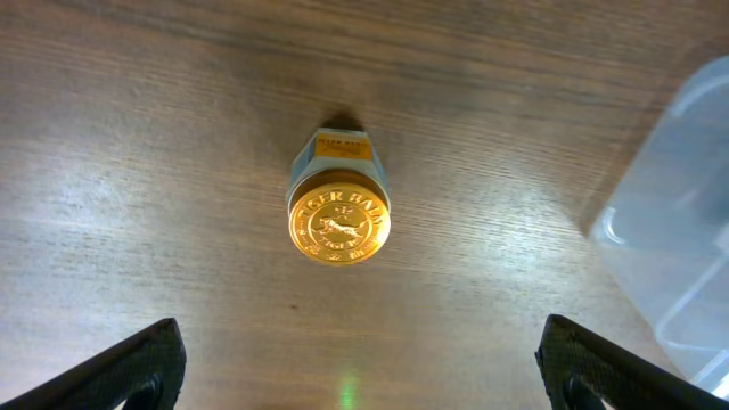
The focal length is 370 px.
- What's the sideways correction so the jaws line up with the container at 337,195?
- 0.009 m left, approximately.
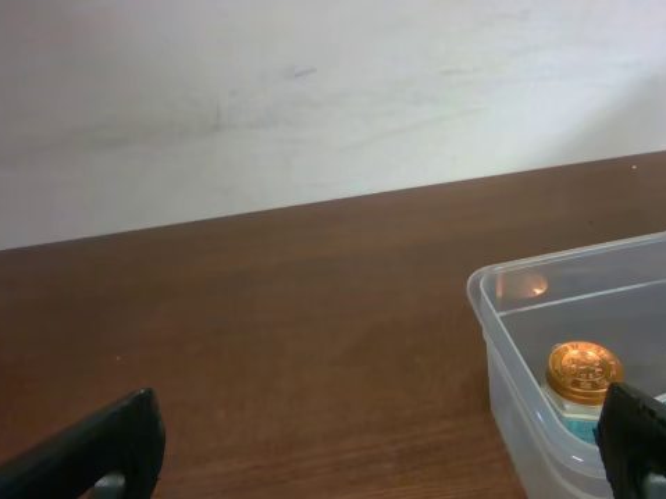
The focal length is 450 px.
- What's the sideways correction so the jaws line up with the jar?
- 0.108 m right, approximately.
